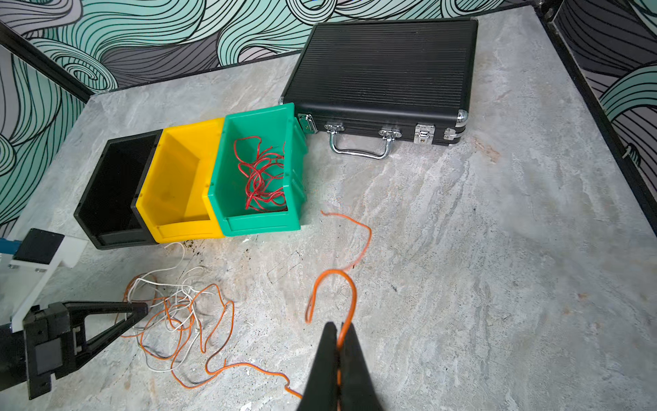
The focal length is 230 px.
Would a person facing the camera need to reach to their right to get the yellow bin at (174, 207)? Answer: yes
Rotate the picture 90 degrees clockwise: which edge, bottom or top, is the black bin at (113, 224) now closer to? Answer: top
